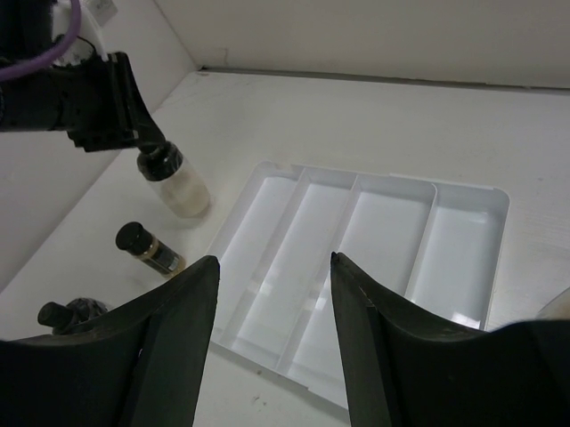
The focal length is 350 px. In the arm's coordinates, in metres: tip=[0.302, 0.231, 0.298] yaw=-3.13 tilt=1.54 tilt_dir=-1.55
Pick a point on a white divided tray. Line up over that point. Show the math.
White divided tray: pixel (426, 237)
Where the gripper would land: (371, 391)
Gap right in the picture ≈ 0.090 m
Gap up in the picture ≈ 0.156 m
Picture right, in the arm's axes = (cos(yaw), sin(yaw)) = (cos(-3.13), sin(-3.13)) = (-1.000, -0.012)
Picture up, in the arm's axes = (-sin(yaw), cos(yaw)) = (0.012, -1.000)
Move = gap right * picture right + gap up * picture up = 0.090 * (-1.000, -0.012) + 0.156 * (0.012, -1.000) = (-0.088, -0.157) m
New position = tip + move = (0.302, 0.231) + (-0.088, -0.157) = (0.214, 0.074) m
Distance to move = sqrt((-0.088)^2 + (-0.157)^2) = 0.180 m
Lined up before the move (within 0.02 m)? 0.180 >= 0.02, so no
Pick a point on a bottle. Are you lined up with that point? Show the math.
Bottle: pixel (163, 165)
Where the gripper would land: (371, 391)
Gap right in the picture ≈ -0.211 m
Gap up in the picture ≈ 0.261 m
Picture right, in the arm's axes = (cos(yaw), sin(yaw)) = (cos(-3.13), sin(-3.13)) = (-1.000, -0.012)
Picture up, in the arm's axes = (-sin(yaw), cos(yaw)) = (0.012, -1.000)
Move = gap right * picture right + gap up * picture up = -0.211 * (-1.000, -0.012) + 0.261 * (0.012, -1.000) = (0.214, -0.258) m
New position = tip + move = (0.302, 0.231) + (0.214, -0.258) = (0.516, -0.027) m
Distance to move = sqrt(0.214^2 + (-0.258)^2) = 0.335 m
Lined up (within 0.02 m)? 0.335 >= 0.02, so no
